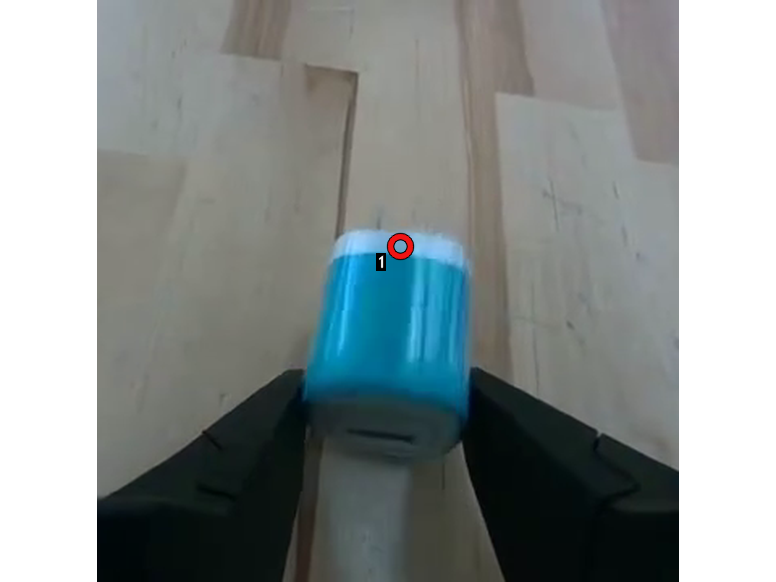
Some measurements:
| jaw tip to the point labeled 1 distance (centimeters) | 3 |
